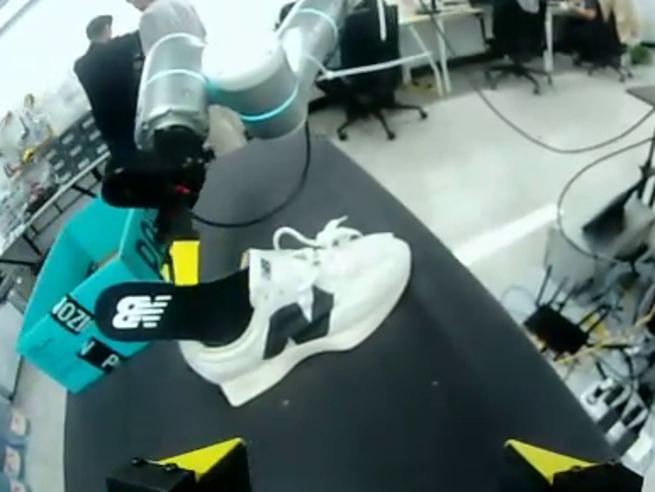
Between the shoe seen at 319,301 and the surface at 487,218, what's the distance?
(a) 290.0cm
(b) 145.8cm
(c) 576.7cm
b
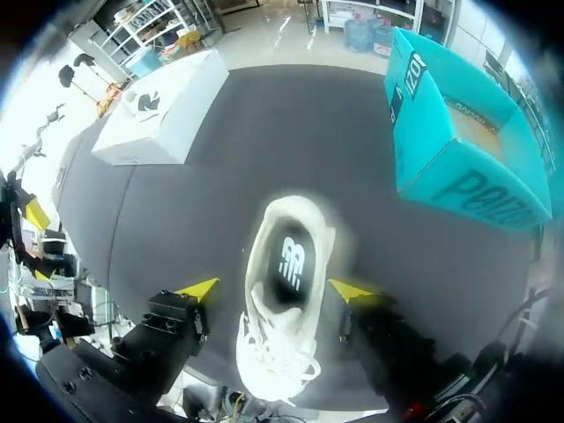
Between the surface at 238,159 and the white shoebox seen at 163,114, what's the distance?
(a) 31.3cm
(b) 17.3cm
b
